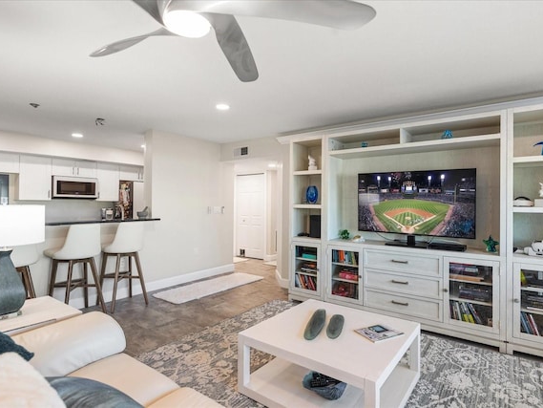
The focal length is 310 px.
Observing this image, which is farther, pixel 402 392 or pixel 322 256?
pixel 322 256

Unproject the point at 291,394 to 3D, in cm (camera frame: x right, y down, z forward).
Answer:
(12, 115, 186)

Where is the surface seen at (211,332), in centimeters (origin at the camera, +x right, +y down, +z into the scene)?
(-57, 121, 293)

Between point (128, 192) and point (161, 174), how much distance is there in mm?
1987

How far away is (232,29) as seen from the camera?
1.42 metres

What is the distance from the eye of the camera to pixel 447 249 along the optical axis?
285 cm

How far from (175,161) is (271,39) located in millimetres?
3013

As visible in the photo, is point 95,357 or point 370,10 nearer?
point 370,10

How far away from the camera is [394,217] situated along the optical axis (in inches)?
130

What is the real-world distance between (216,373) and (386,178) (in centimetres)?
253

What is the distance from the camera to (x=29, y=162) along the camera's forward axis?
4.96 m

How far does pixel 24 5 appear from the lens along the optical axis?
1.62 metres

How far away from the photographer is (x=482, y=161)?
302 cm

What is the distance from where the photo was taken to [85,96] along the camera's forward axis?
2955 mm

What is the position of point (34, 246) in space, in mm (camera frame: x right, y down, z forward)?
(-2257, 410, 2978)

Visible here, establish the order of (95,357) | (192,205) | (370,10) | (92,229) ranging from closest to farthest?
1. (370,10)
2. (95,357)
3. (92,229)
4. (192,205)

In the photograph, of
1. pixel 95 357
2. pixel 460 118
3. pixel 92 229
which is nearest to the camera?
pixel 95 357

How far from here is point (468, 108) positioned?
2960 millimetres

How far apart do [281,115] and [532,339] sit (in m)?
3.09

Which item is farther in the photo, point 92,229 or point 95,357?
point 92,229

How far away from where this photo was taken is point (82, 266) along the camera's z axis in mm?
3676

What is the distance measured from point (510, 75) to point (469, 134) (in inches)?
30.8

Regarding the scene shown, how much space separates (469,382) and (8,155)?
631cm
